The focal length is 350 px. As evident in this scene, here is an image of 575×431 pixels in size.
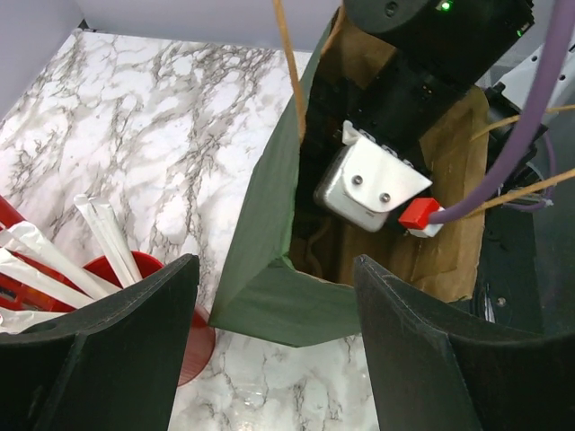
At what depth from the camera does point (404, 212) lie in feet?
0.680

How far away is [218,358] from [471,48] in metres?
0.385

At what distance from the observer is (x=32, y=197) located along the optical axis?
20.95 inches

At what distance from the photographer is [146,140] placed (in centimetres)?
57.8

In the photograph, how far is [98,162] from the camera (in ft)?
1.836

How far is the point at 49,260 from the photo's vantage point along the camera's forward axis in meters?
0.278

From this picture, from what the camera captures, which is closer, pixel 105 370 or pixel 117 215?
pixel 105 370

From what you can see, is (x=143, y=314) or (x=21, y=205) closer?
(x=143, y=314)

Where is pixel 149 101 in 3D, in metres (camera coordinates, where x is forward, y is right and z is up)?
(0.622, -0.250, 0.211)

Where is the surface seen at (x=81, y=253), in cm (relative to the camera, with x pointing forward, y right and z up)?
(48.4, -28.9, -4.7)

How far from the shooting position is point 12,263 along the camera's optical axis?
9.97 inches

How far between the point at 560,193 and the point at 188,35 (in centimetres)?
74.0

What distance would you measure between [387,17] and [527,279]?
410 mm

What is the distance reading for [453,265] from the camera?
0.208 metres

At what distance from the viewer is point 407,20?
0.526ft

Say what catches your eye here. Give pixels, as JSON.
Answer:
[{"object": "brown-lined green paper bag", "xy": [260, 260]}]

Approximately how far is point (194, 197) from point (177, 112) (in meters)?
0.183

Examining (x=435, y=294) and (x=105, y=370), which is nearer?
(x=105, y=370)
